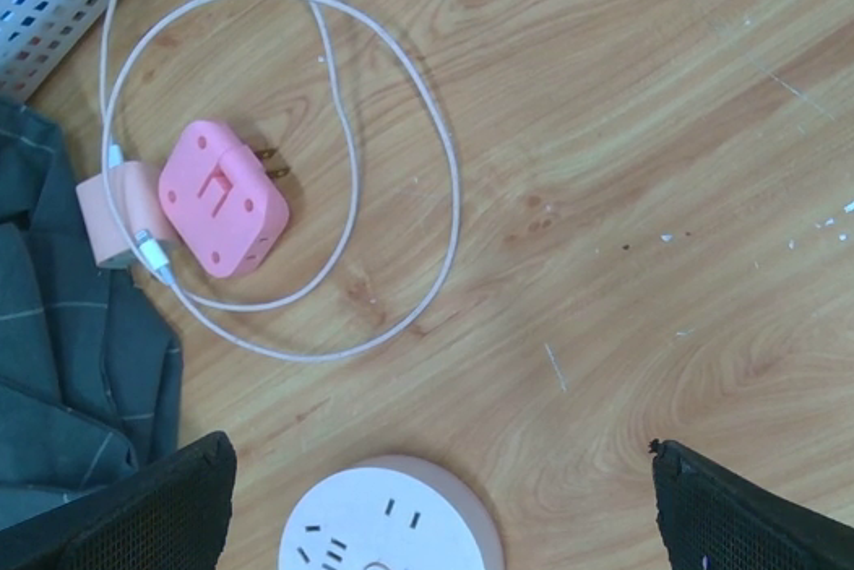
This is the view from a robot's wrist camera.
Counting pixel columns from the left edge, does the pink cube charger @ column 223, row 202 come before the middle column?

yes

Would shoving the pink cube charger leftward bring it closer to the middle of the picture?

no

